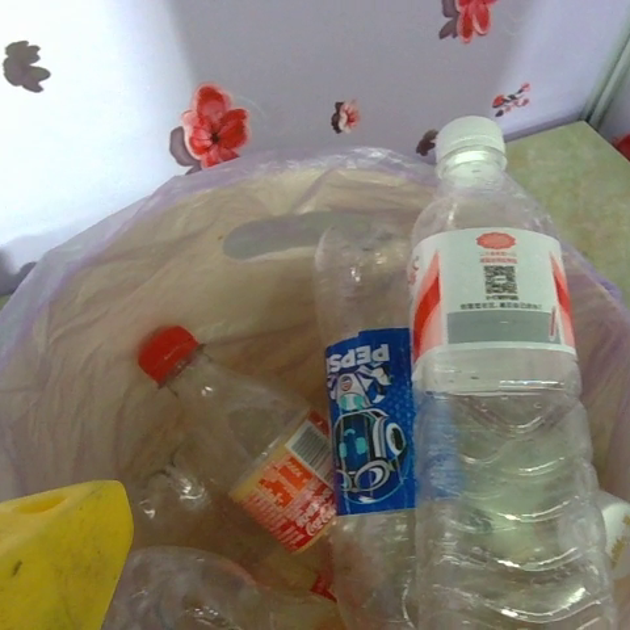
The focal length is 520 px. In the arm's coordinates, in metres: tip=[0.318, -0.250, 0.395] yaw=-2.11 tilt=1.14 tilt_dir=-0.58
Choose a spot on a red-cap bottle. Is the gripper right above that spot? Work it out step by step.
Red-cap bottle: pixel (251, 446)
Going straight down, the gripper lands at: (349, 588)
Gap right in the picture ≈ -0.051 m
Gap up in the picture ≈ 0.064 m
Picture right, in the arm's axes = (cos(yaw), sin(yaw)) = (cos(-2.11), sin(-2.11)) = (-0.513, -0.858)
Picture up, in the arm's axes = (-sin(yaw), cos(yaw)) = (0.858, -0.513)
Move = gap right * picture right + gap up * picture up = -0.051 * (-0.513, -0.858) + 0.064 * (0.858, -0.513) = (0.081, 0.011) m
Target = tip + move = (0.318, -0.250) + (0.081, 0.011) = (0.399, -0.239) m
Distance to move = sqrt(0.081^2 + 0.011^2) = 0.082 m
Lined up (within 0.02 m)? 0.082 >= 0.02, so no
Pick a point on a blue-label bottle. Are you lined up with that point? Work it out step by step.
Blue-label bottle: pixel (368, 420)
Going straight down, the gripper lands at: (349, 588)
Gap right in the picture ≈ 0.004 m
Gap up in the picture ≈ 0.062 m
Picture right, in the arm's axes = (cos(yaw), sin(yaw)) = (cos(-2.11), sin(-2.11)) = (-0.513, -0.858)
Picture up, in the arm's axes = (-sin(yaw), cos(yaw)) = (0.858, -0.513)
Move = gap right * picture right + gap up * picture up = 0.004 * (-0.513, -0.858) + 0.062 * (0.858, -0.513) = (0.051, -0.035) m
Target = tip + move = (0.318, -0.250) + (0.051, -0.035) = (0.369, -0.285) m
Distance to move = sqrt(0.051^2 + (-0.035)^2) = 0.062 m
Lined up (within 0.02 m)? 0.062 >= 0.02, so no
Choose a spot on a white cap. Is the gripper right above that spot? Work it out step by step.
White cap: pixel (470, 137)
Going straight down, the gripper lands at: (349, 588)
Gap right in the picture ≈ 0.042 m
Gap up in the picture ≈ 0.170 m
Picture right, in the arm's axes = (cos(yaw), sin(yaw)) = (cos(-2.11), sin(-2.11)) = (-0.513, -0.858)
Picture up, in the arm's axes = (-sin(yaw), cos(yaw)) = (0.858, -0.513)
Move = gap right * picture right + gap up * picture up = 0.042 * (-0.513, -0.858) + 0.170 * (0.858, -0.513) = (0.124, -0.123) m
Target = tip + move = (0.318, -0.250) + (0.124, -0.123) = (0.442, -0.373) m
Distance to move = sqrt(0.124^2 + (-0.123)^2) = 0.175 m
Lined up (within 0.02 m)? 0.175 >= 0.02, so no
